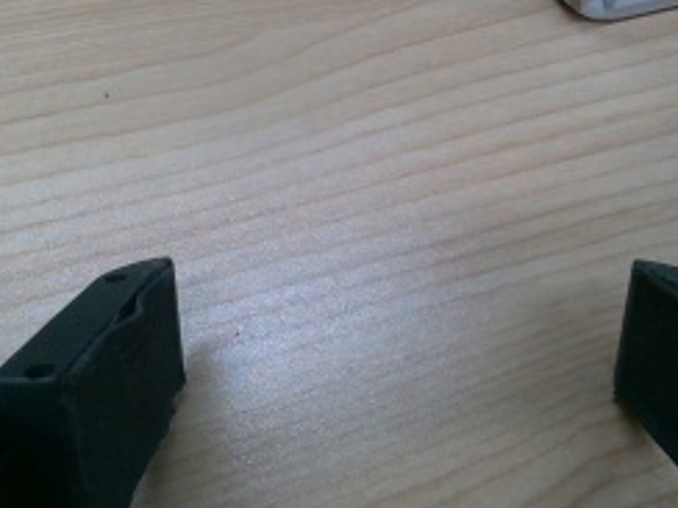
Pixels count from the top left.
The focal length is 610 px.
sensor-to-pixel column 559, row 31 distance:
15 cm
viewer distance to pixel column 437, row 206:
12 cm
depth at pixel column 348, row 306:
11 cm
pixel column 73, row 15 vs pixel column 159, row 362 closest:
pixel column 159, row 362
